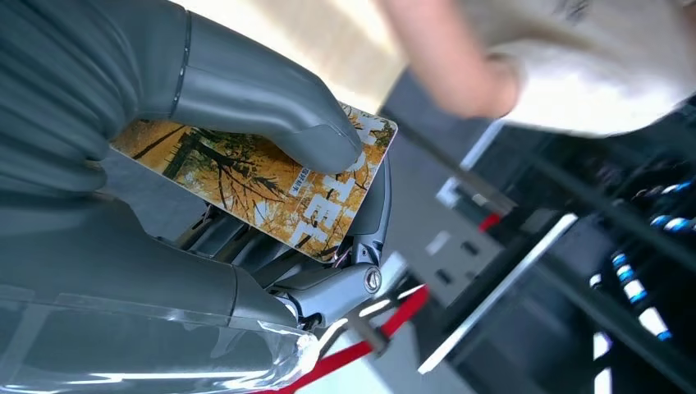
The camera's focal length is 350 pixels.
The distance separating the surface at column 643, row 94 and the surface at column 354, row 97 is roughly 390 mm.
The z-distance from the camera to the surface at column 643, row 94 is 473 mm.
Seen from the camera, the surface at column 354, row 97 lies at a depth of 488 mm.
